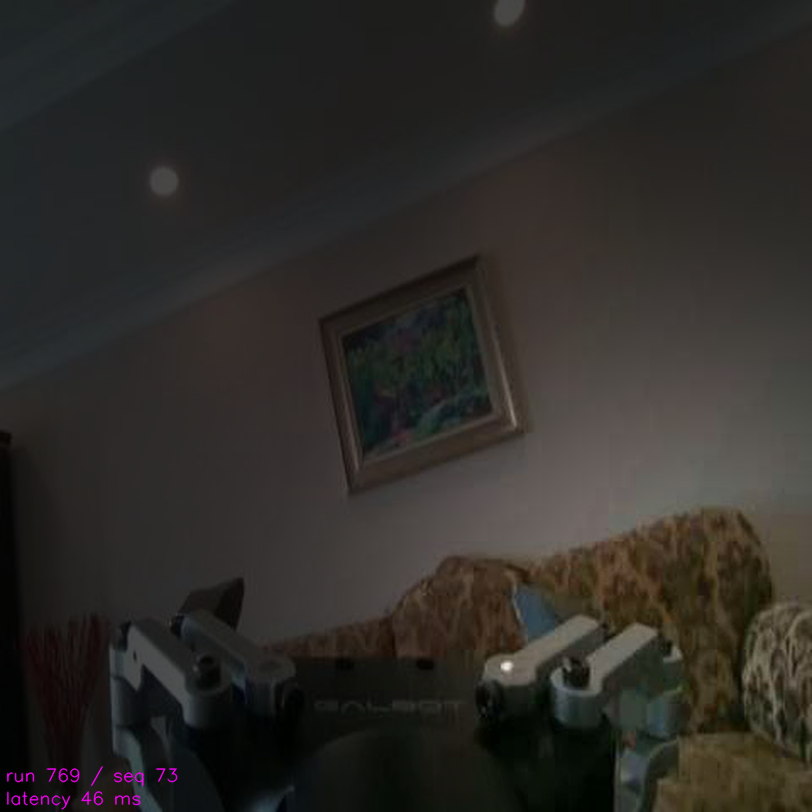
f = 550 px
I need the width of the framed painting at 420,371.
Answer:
0.79 metres
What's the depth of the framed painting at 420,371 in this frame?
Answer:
2.54 metres
